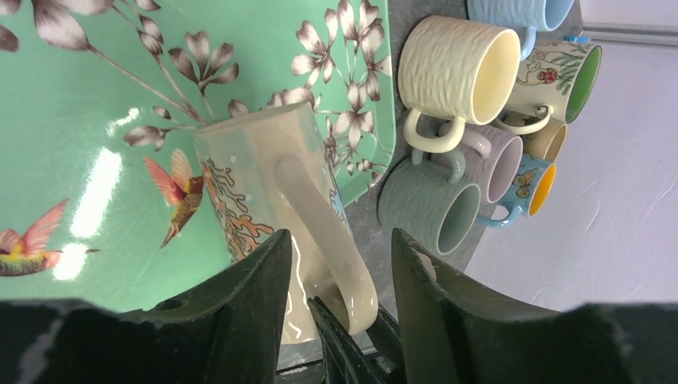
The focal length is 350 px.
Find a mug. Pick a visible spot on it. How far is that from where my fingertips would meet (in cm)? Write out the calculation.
Where the fingertips would meet: at (340, 236), depth: about 14.9 cm
Mug: at (460, 58), depth: about 30.6 cm
Forward = object depth - fingertip depth = 30.6 - 14.9 = 15.7 cm
Right of the fingertips: about 10.4 cm
Down from the fingertips: about -13.8 cm
Total distance = sqrt(forward^2 + right^2 + down^2) = sqrt(15.7^2 + 10.4^2 + (-13.8)^2) = 23.3 cm
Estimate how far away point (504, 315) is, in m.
0.060
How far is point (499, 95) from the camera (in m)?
0.364
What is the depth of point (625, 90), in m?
0.669
